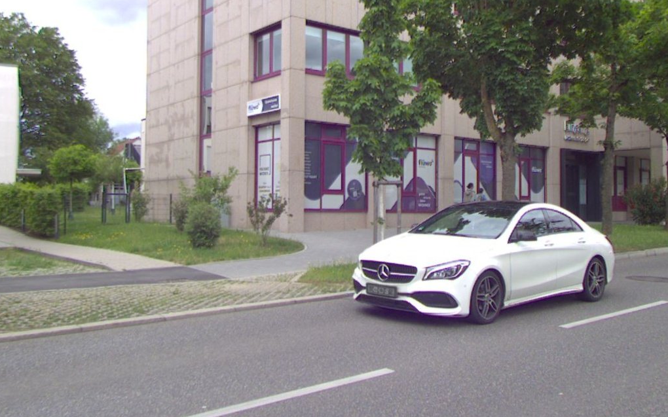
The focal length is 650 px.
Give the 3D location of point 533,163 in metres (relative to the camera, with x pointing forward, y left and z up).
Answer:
(30.25, -9.06, 2.00)

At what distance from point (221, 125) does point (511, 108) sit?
40.5 feet

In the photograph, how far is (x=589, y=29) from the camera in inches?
716

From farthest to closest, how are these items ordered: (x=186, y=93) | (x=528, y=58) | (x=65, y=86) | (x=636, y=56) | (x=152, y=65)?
(x=65, y=86) → (x=152, y=65) → (x=186, y=93) → (x=636, y=56) → (x=528, y=58)

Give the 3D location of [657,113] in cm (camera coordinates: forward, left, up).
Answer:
(2339, -1126, 320)

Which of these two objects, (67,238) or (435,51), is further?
(67,238)

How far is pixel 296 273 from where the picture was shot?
12.5 metres

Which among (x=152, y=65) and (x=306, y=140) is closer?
(x=306, y=140)

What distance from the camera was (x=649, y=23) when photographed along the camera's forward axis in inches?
829

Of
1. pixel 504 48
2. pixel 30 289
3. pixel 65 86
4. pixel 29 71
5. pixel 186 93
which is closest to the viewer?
pixel 30 289

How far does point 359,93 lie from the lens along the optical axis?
12651 millimetres

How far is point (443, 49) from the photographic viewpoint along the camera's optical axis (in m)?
17.4

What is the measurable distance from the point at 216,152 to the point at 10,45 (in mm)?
38479

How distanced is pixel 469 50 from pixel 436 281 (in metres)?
10.2

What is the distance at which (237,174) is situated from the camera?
78.3ft

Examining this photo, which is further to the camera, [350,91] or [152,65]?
[152,65]

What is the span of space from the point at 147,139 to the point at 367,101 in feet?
66.9

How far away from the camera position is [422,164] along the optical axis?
84.0 feet

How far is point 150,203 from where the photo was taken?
1179 inches

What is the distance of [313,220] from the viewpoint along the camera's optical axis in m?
22.3

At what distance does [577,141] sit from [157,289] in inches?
1039

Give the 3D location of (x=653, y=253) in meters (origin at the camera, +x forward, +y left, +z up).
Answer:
(16.78, -7.94, -1.06)

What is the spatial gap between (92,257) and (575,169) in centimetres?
2625
